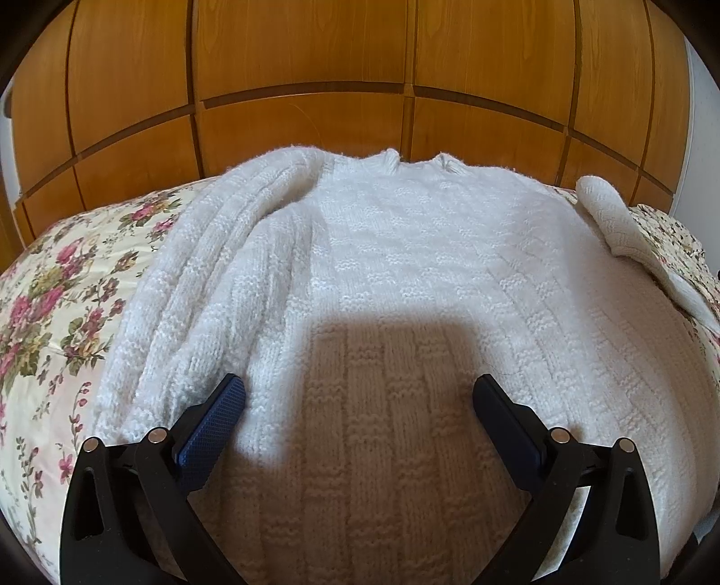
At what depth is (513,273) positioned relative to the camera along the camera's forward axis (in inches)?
6.43

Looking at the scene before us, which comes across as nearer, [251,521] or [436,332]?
[251,521]

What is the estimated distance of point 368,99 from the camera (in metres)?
0.389

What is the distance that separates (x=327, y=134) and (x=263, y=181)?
304mm

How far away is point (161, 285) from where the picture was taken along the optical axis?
0.356ft

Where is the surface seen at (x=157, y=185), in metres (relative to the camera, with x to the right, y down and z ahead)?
(-0.430, -0.244, 0.430)

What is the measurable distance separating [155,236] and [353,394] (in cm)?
27.6

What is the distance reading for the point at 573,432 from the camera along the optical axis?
82 mm

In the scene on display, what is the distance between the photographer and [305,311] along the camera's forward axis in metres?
0.140

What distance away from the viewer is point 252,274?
13.4 centimetres

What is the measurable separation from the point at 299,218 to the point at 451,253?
4.39 inches

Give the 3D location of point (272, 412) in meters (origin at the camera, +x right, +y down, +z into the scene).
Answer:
(-0.036, 0.044, 0.100)

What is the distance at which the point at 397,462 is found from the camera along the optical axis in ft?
0.279

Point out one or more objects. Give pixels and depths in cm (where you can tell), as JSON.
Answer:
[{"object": "flowered bedspread", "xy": [59, 306]}, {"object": "white knitted sweater", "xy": [396, 288], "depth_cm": 15.7}]

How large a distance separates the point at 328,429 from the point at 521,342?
99 millimetres

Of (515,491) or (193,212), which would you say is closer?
(515,491)

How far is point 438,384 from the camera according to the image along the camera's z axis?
0.109m

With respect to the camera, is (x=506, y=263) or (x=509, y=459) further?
(x=506, y=263)
